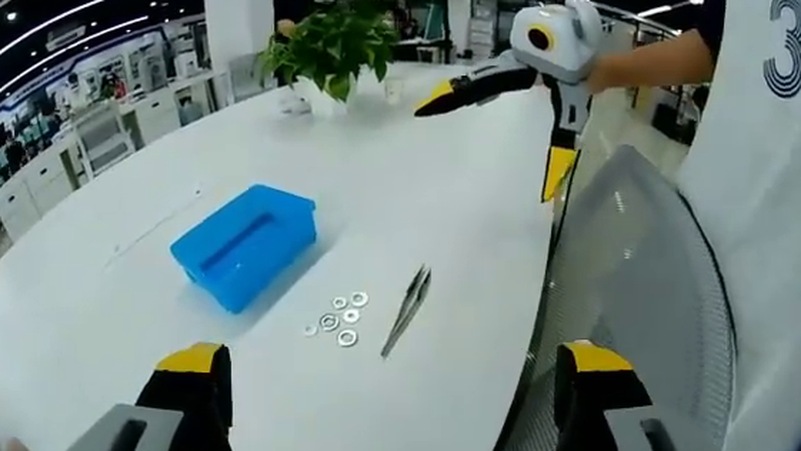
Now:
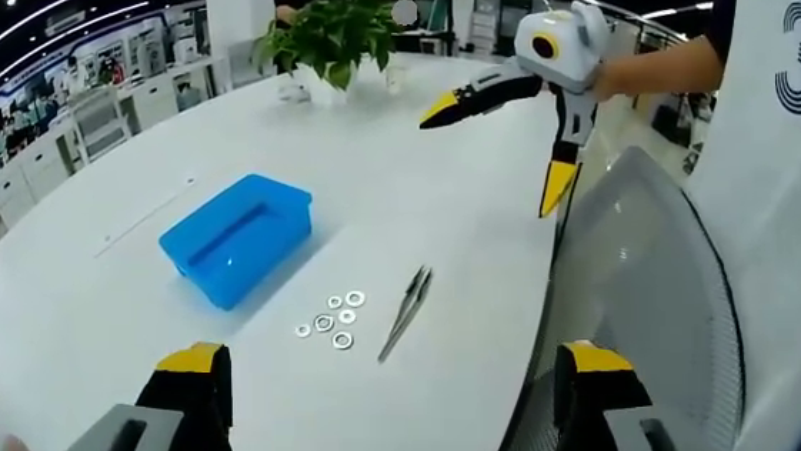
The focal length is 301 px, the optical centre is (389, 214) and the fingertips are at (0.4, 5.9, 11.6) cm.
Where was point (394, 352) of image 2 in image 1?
[395, 349]
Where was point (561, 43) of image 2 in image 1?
[556, 35]
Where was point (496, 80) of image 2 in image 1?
[491, 71]
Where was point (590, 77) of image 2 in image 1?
[584, 69]
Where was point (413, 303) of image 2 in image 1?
[413, 302]
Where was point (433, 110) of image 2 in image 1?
[428, 99]
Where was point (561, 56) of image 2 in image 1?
[556, 47]
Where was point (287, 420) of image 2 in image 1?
[293, 416]
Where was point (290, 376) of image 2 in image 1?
[296, 373]
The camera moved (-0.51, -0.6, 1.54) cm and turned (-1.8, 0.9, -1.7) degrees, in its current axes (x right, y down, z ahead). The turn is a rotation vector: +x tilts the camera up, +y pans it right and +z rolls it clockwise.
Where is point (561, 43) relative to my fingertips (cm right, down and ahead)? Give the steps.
Same point in image 1: (556, 35)
Lens distortion: too large to triangulate
Depth ~ 19.0 cm
Right of the camera ~ 14.3 cm
Down from the camera ~ -14.2 cm
Offset = (right, down, depth) - fingertips = (14.3, -14.2, 19.0) - (0.4, 5.9, 11.6) = (13.9, -20.1, 7.4) cm
If I closed now, would that point be between the fingertips? no
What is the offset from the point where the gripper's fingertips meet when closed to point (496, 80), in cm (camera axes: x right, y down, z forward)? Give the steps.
Same point in image 1: (491, 71)
Lens distortion: too large to triangulate
Depth ~ 26.9 cm
Right of the camera ~ 10.8 cm
Down from the camera ~ -13.5 cm
Offset = (right, down, depth) - fingertips = (10.8, -13.5, 26.9) - (0.4, 5.9, 11.6) = (10.4, -19.4, 15.3) cm
If I closed now, would that point be between the fingertips? no
